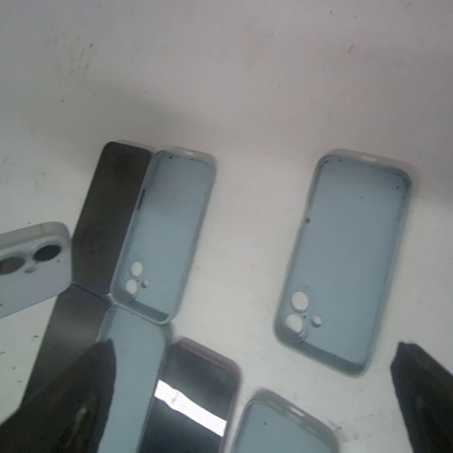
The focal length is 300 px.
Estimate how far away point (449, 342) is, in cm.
20.6
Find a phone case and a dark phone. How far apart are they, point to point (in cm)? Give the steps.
Phone case: pixel (336, 282), depth ≈ 23.8 cm
Dark phone: pixel (199, 380), depth ≈ 25.5 cm
Gap in the image plane ≈ 13.8 cm
Depth gap = 25.5 - 23.8 = 1.7 cm
Distance = √(gap in the image plane² + depth gap²) = √(13.8² + 1.7²) = 13.9 cm
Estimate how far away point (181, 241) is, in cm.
29.1
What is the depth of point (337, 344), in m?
0.230
